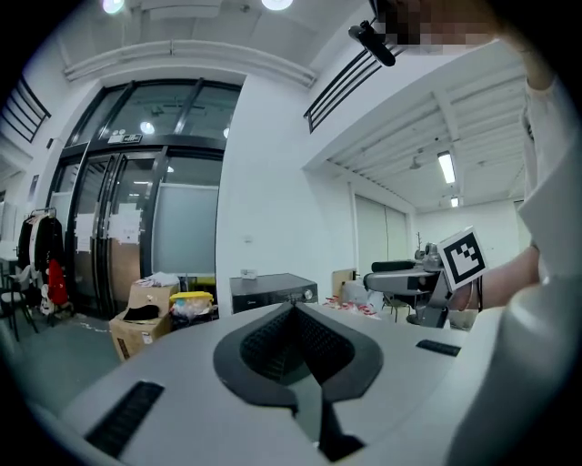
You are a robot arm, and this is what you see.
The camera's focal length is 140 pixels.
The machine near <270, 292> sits 0.8 m from the camera.
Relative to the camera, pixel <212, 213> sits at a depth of 1.8 m.
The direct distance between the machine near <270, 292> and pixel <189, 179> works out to 2.0 m.
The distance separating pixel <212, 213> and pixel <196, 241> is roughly 0.5 m.
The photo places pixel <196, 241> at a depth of 1.7 m.
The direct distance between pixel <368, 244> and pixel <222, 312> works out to 3.2 m.
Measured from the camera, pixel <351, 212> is 2.6 m away.
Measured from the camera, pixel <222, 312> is 1.4 m away.
